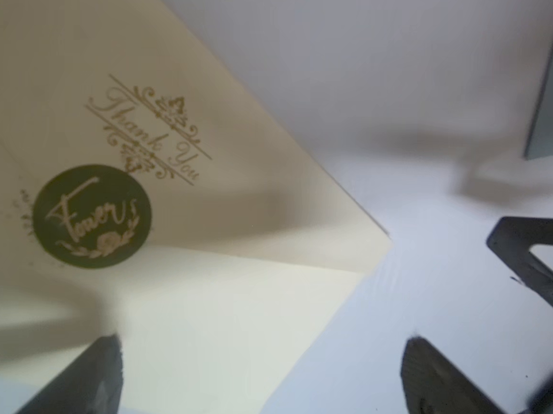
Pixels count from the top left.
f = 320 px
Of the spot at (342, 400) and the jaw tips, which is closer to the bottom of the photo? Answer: The spot at (342, 400) is nearer the bottom of the photo than the jaw tips.
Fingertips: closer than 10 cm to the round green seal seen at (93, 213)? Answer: yes
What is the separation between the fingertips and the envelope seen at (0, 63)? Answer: 99 mm in a straight line.
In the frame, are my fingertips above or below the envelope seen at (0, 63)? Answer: The fingertips appear below the envelope seen at (0, 63) in the frame.
